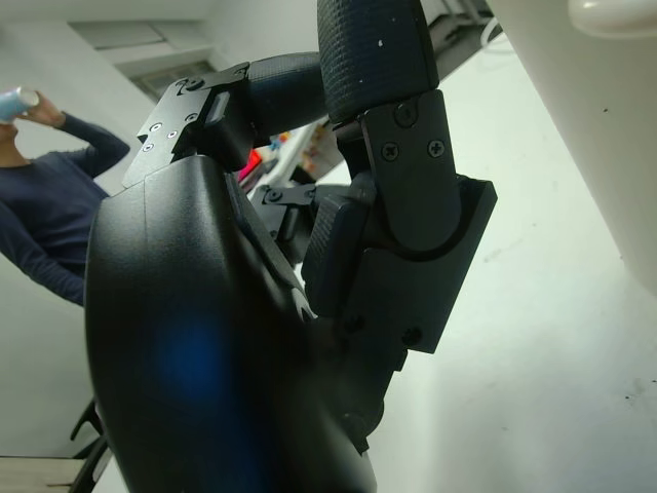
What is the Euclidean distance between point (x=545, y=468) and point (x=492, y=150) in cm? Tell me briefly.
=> Straight-line distance, point (x=545, y=468) to point (x=492, y=150): 26.1 cm.
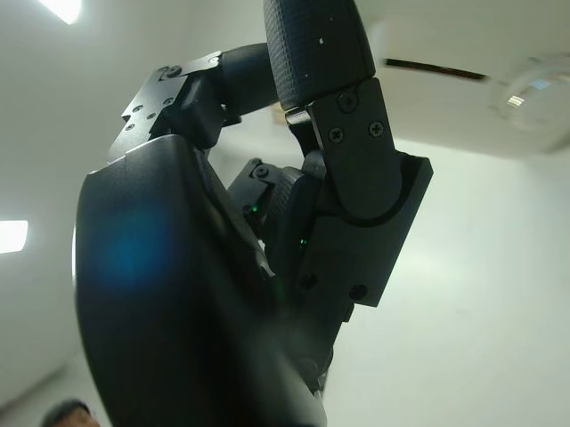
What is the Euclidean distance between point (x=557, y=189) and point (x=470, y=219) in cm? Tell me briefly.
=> Straight-line distance, point (x=557, y=189) to point (x=470, y=219): 8.3 cm.
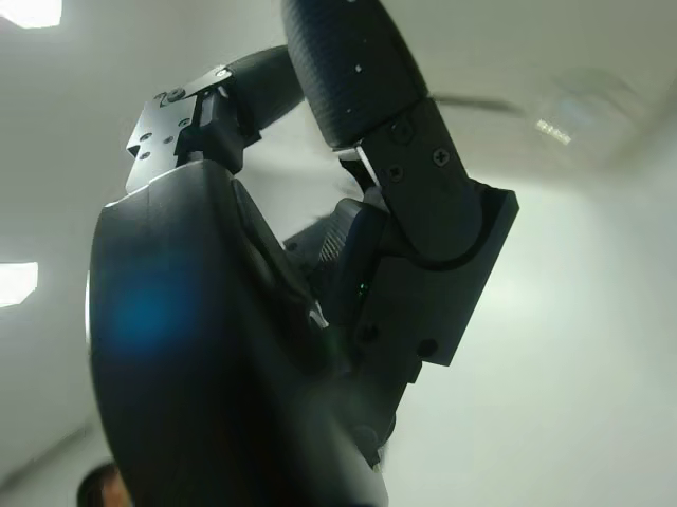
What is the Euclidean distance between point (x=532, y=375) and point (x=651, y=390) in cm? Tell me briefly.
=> Straight-line distance, point (x=532, y=375) to point (x=651, y=390): 10.0 cm.
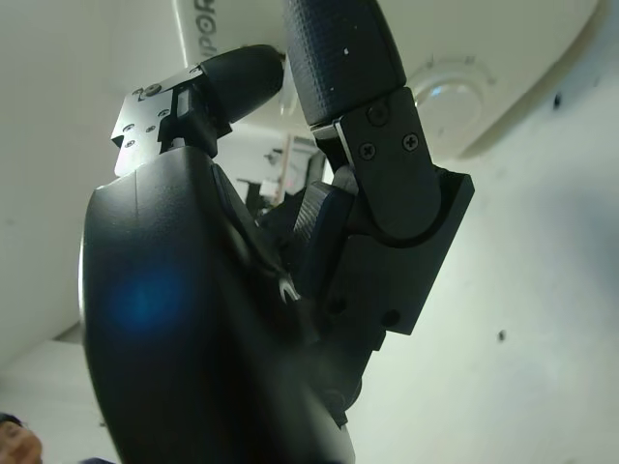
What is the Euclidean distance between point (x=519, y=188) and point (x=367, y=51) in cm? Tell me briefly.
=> Straight-line distance, point (x=519, y=188) to point (x=367, y=51): 12.7 cm.
